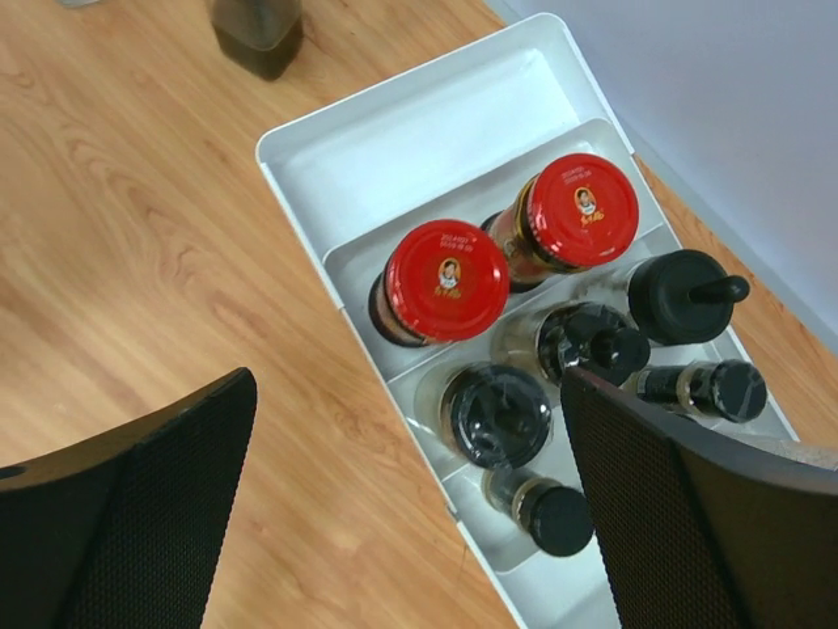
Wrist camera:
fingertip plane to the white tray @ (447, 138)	30 cm
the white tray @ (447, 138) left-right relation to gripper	right
